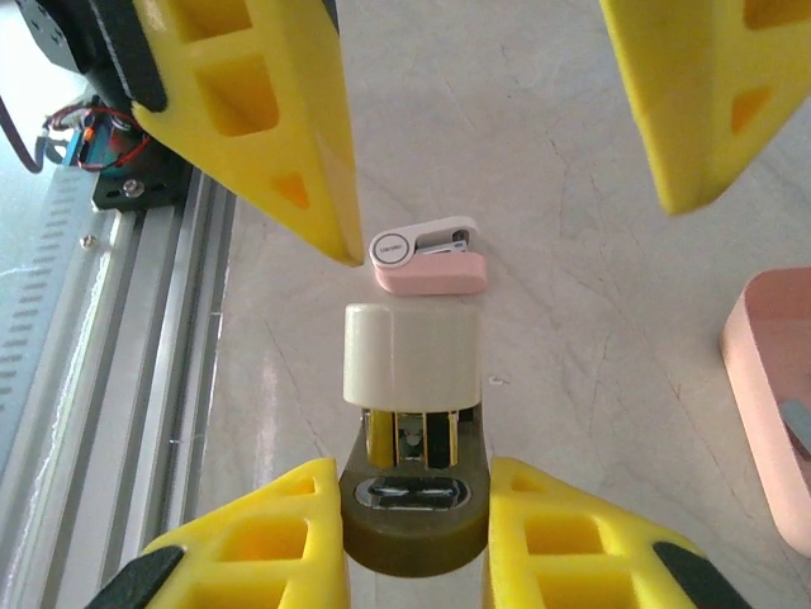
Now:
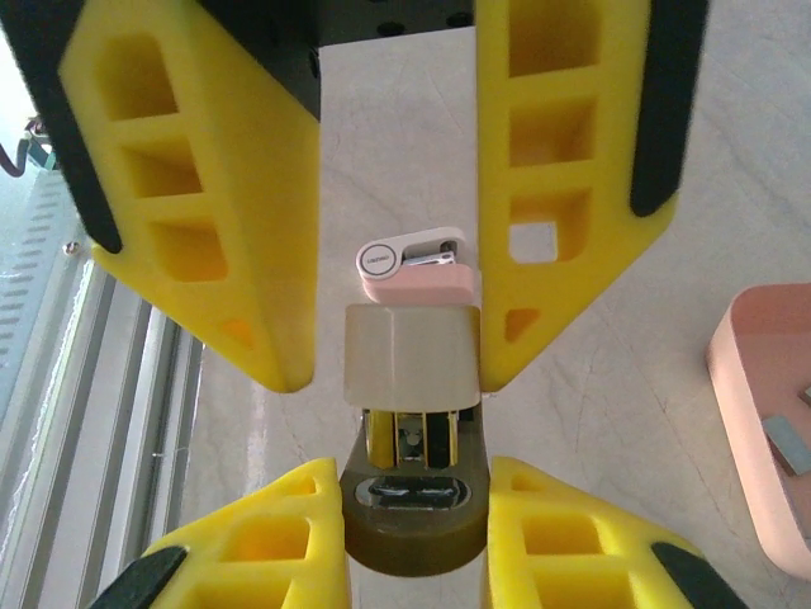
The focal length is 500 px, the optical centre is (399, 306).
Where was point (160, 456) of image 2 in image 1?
[177, 442]
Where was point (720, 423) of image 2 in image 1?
[734, 407]
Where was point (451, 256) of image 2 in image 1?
[464, 245]
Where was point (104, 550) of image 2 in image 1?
[123, 533]
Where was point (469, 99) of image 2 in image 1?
[479, 92]
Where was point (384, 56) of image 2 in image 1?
[394, 51]
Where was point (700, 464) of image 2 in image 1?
[714, 449]
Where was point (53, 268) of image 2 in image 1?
[71, 261]
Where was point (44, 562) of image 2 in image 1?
[66, 545]
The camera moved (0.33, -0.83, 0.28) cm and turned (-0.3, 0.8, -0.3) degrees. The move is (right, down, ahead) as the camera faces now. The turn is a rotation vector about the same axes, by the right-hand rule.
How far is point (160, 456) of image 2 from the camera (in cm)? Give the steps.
Match in image 1: (177, 442)
Lens distortion: small
Corrected for the turn = (177, 442) rotated by (0.3, -0.8, 0.3) degrees = (168, 439)
Disparity in y = 439 - 456 = -17 px
Pixels from centre = 439 - 306 = 133 px
Depth = (focal length * move down - pixels from centre * move ahead) / disparity = (500 * (-0.83) - 133 * 0.28) / (-17) = (-415 - 37.24) / (-17) = -452.24 / (-17) = 26.6 cm
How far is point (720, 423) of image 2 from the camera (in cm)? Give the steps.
Match in image 1: (734, 407)
Lens distortion: small
Corrected for the turn = (734, 407) rotated by (0.3, -0.8, 0.3) degrees = (723, 405)
Disparity in y = 405 - 423 = -18 px
Pixels from centre = 405 - 306 = 99 px
Depth = (focal length * move down - pixels from centre * move ahead) / disparity = (500 * (-0.83) - 99 * 0.28) / (-18) = (-415 - 27.72) / (-18) = -442.72 / (-18) = 24.6 cm
